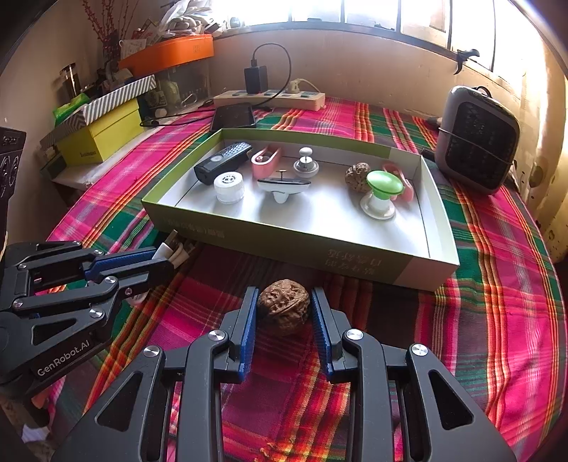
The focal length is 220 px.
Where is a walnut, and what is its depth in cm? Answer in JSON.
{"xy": [283, 304], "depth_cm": 10.3}
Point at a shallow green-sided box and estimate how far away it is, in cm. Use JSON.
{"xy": [351, 251], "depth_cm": 12.3}
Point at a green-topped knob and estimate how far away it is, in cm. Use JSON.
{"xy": [385, 185], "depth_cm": 16.2}
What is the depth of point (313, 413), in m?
0.089
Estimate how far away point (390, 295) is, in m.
0.133
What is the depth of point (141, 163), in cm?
28.3
